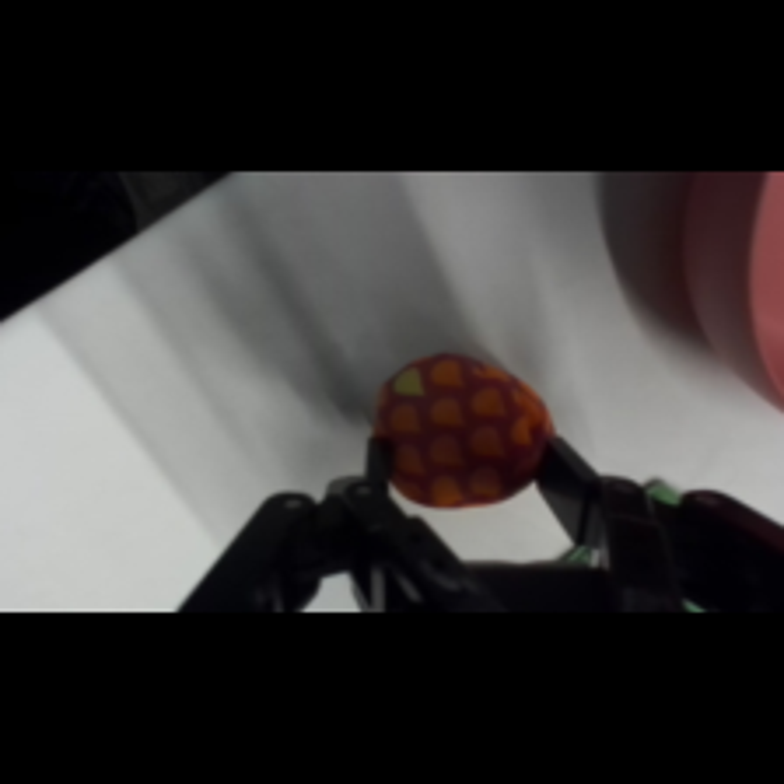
The red ball width in metres? A rough figure will do. -> 0.06 meters.
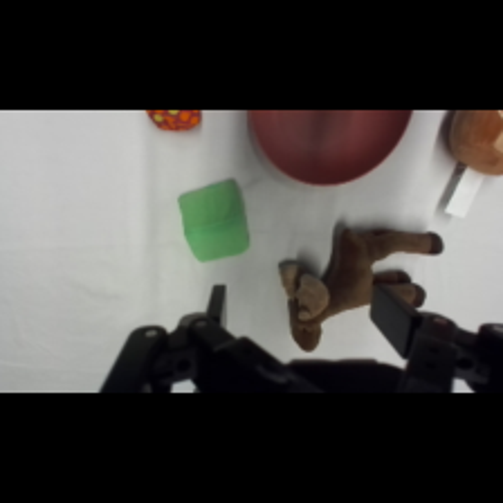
The green block width in metres? A rough figure will do. -> 0.08 meters.
